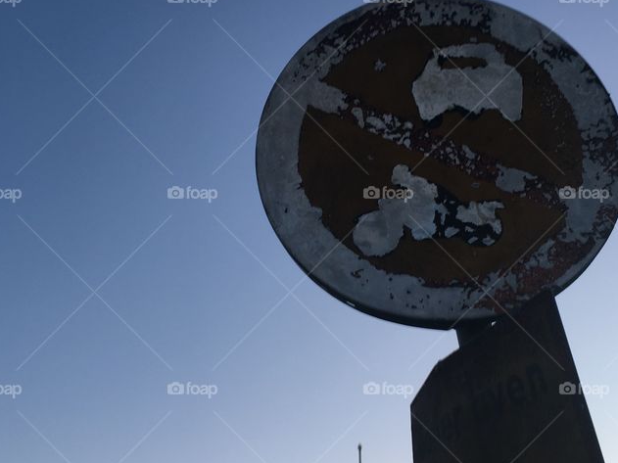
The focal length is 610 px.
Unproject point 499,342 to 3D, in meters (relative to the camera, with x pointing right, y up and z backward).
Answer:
(1.57, -0.91, -4.91)

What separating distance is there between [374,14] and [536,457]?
4.42m

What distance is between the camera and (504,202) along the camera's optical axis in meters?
5.64

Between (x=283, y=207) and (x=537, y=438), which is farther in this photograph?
(x=283, y=207)

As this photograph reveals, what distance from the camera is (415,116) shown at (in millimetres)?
5958

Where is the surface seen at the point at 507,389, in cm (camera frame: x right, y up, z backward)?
(157, -124, -466)

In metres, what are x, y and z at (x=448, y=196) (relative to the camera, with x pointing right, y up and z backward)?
(1.32, 0.34, -5.71)

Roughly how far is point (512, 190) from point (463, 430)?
2.27m

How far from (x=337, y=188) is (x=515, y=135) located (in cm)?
181

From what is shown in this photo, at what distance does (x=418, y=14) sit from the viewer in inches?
242

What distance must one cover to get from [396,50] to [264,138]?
1.58 m

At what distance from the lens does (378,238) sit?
5.70 metres

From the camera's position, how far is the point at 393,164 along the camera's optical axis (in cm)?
586

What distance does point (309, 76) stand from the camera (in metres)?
6.18

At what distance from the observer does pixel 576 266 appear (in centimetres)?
532

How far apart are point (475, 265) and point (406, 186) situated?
3.25 ft

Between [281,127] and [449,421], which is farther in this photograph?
[281,127]

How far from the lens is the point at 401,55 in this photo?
20.1 feet

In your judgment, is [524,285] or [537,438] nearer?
[537,438]

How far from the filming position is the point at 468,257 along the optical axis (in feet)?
18.2

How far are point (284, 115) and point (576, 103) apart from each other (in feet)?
9.38
